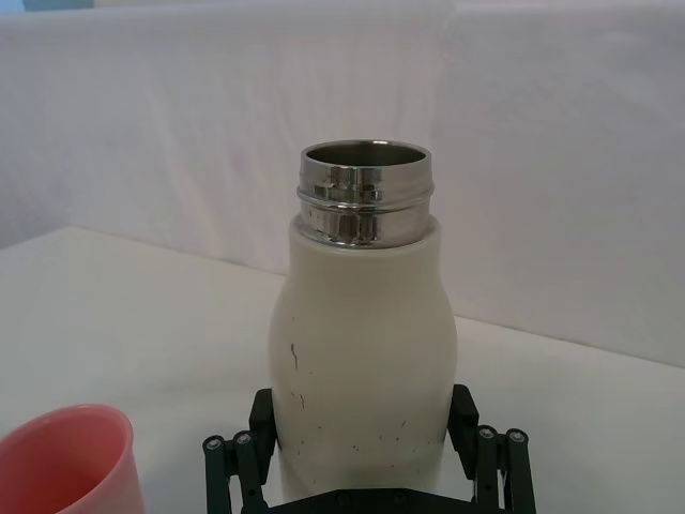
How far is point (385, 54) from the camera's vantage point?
0.36m

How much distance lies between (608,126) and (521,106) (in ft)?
0.21

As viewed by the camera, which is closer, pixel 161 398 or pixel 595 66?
pixel 595 66

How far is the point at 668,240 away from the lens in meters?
0.33

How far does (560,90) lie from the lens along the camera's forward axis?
12.57 inches

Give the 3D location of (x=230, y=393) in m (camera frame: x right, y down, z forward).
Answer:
(-0.095, 0.107, 0.347)

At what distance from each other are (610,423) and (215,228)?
462 millimetres

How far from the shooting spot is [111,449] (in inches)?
8.70

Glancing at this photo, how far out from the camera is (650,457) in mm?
288

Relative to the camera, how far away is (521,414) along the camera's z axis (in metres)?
0.33

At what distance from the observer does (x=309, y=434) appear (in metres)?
0.14

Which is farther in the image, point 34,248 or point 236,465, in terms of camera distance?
point 34,248

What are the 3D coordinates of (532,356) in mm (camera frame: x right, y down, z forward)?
(173, 86, 390)

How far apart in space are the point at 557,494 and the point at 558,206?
0.22 meters

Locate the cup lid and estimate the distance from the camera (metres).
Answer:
(65, 464), 0.223 metres

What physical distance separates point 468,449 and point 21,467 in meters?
0.21

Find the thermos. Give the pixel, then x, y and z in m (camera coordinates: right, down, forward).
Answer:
(362, 353), at (0.005, 0.026, 0.124)

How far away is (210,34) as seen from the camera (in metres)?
0.42
